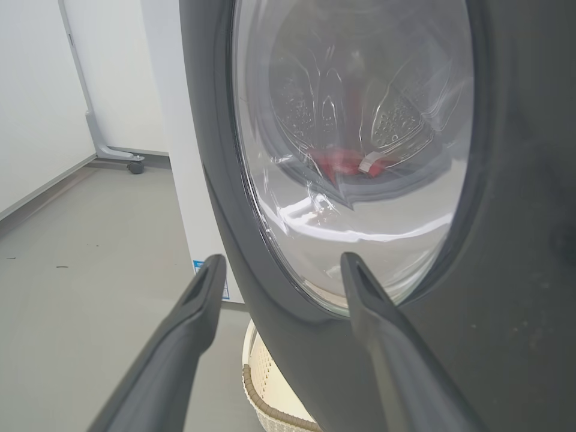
the point at (110, 267) depth (from camera): 56.6 centimetres
the point at (122, 28) depth estimate: 85.5 centimetres
depth reading for the point at (71, 119): 94.4 centimetres
farther object (the point at (92, 346) | the point at (11, 68)): the point at (11, 68)
